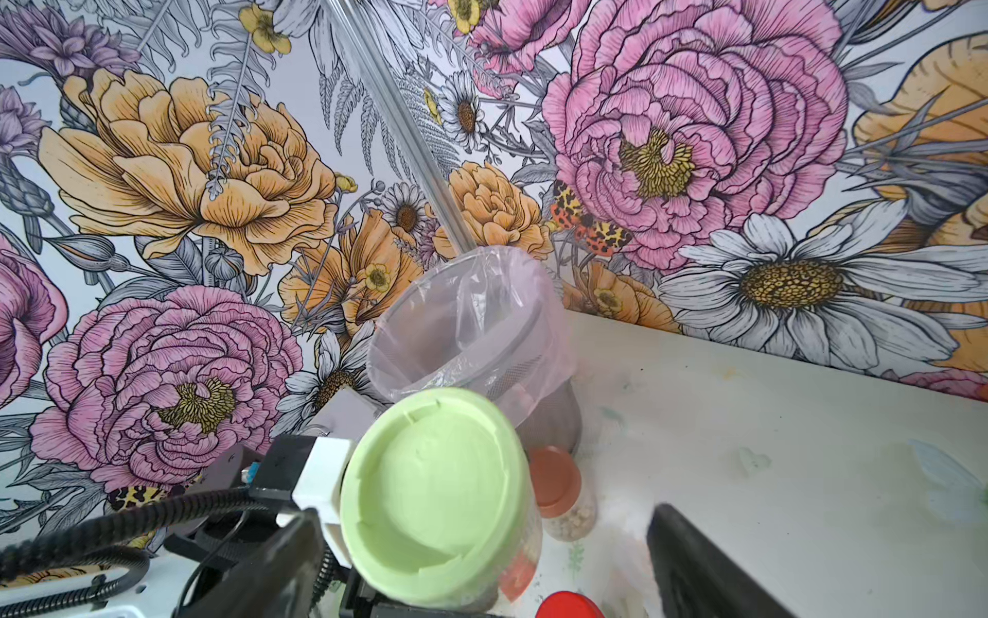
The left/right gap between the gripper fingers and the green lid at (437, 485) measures 22 millimetres to the left.
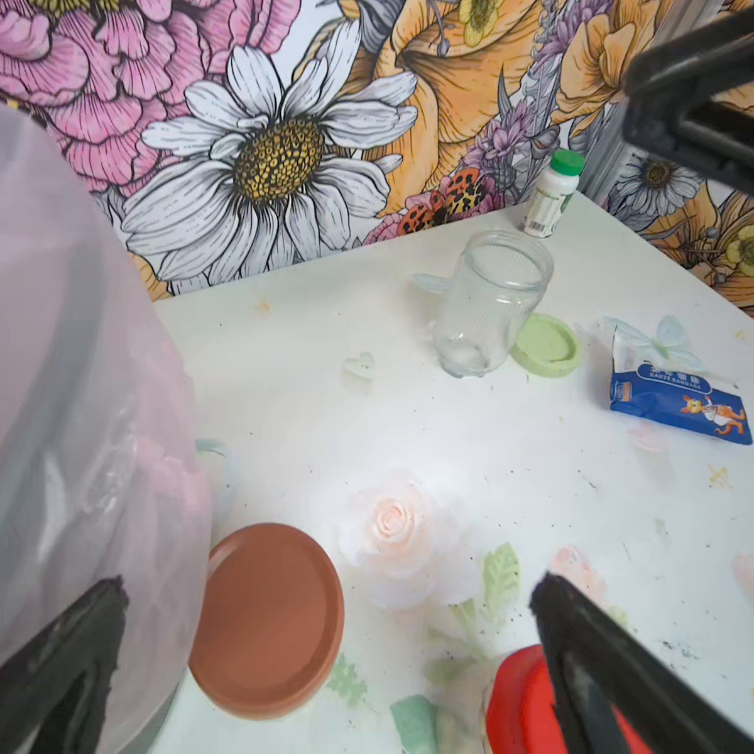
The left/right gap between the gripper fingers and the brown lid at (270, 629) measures 32 millimetres to the left.
